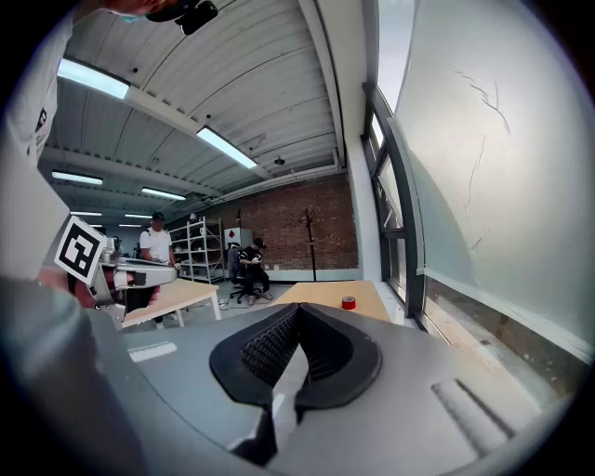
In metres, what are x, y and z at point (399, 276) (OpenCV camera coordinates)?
(1.365, 0.563, 1.617)

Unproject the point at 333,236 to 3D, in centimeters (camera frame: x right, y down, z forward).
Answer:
(77.3, 3.5, 304.4)

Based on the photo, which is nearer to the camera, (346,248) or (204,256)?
(346,248)

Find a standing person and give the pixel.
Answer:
(155, 246)

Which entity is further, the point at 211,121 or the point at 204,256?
the point at 204,256

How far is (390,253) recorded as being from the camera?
5.452 feet

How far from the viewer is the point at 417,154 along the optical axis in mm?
679

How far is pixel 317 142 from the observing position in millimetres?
2368

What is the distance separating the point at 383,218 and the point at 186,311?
11.235ft

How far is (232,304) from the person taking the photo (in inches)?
89.40

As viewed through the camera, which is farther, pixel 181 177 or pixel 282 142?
pixel 181 177

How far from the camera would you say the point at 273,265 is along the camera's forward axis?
138.61 inches

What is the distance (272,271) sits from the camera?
11.579ft

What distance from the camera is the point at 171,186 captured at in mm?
2832

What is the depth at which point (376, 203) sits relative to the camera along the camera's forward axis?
174.3 cm

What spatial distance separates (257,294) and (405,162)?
291.0 cm

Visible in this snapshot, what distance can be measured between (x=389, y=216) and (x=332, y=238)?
150.0cm

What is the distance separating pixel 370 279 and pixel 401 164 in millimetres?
1507
